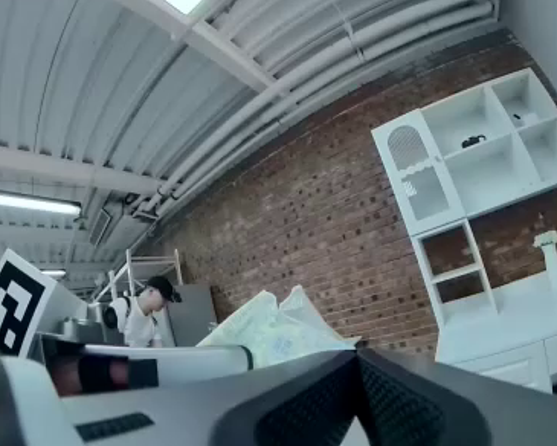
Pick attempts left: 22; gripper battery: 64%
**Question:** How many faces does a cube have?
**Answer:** A cube has six faces.

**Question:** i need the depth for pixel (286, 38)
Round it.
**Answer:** 162cm, roughly.

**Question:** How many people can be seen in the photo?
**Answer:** There is one person in the photo.

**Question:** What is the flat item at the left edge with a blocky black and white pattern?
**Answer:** A printed visual marker

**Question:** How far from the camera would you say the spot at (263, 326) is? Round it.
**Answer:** It's about 16cm away.

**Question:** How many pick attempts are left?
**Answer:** 22 pick attempts

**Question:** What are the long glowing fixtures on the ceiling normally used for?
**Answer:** Lighting the room

